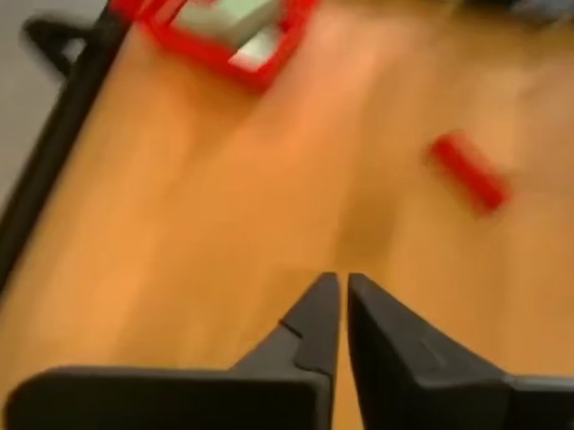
How far off is the red block located at 469,170 from whoever took this picture? Tell me briefly.
=> Looks like 34.4 centimetres.
The red basket located at 271,41 closer than point 98,345? (Y/N)
=> N
What's the 3D distance the red block located at 469,170 to the red basket located at 271,41? Tell me briefly.
=> Close to 20.6 centimetres.
Please compare point 348,41 and point 110,348 and say which is nearer to the camera. Answer in a sentence.
=> Point 110,348 is in front.
distance camera point 315,140
Tell me briefly.
=> Close to 36.0 centimetres.
Distance between point 498,119 and point 460,206 please
Tell me briefly.
=> ~9.6 centimetres
camera to point 498,119 distance pls
Tell me briefly.
=> 36.0 centimetres from the camera.
Let me know the depth of point 460,206. Tell me briefly.
=> About 33.4 centimetres.
